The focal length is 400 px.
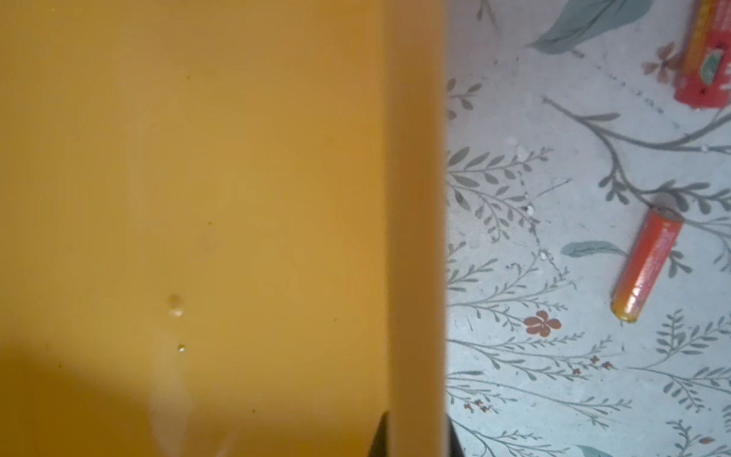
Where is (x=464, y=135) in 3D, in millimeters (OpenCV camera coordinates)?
(34, -29, 132)

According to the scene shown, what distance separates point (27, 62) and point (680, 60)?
0.620 feet

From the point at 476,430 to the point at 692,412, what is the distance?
103 mm

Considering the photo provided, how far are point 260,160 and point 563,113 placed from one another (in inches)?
3.68

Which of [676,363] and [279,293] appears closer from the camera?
[279,293]

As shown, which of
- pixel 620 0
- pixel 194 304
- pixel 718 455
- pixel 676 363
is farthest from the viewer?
pixel 718 455

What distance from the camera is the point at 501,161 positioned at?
0.134 metres

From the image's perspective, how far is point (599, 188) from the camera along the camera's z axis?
131 millimetres

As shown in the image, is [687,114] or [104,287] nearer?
[687,114]

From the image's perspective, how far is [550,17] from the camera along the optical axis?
10.9cm

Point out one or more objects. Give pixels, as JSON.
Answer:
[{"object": "storage box", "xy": [413, 167]}]

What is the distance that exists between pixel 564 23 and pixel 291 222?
9.5cm

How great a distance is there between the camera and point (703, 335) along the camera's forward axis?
15.5cm

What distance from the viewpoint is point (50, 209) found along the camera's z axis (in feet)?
0.432

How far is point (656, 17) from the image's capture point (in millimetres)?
103

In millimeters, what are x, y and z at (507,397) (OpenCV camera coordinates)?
(70, 76, 193)

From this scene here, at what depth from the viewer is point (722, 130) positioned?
114 mm

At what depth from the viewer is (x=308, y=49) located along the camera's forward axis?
0.103 metres
